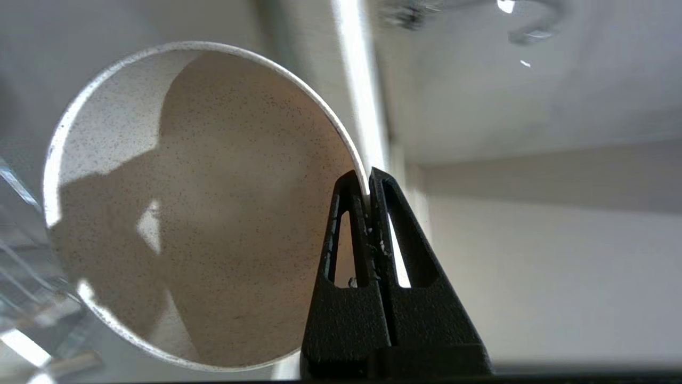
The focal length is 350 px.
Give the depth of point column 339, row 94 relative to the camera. 29.1 centimetres
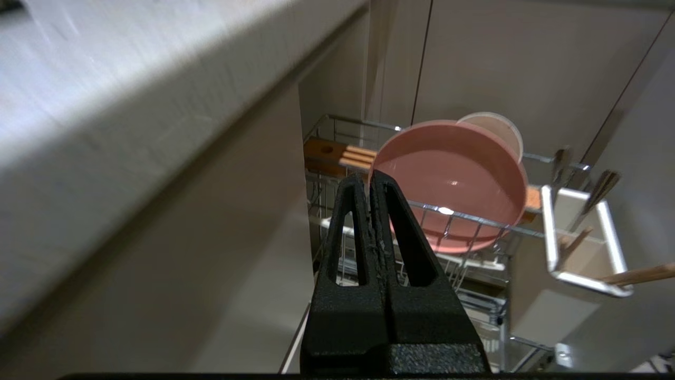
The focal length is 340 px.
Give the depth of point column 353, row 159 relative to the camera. 53.4 centimetres
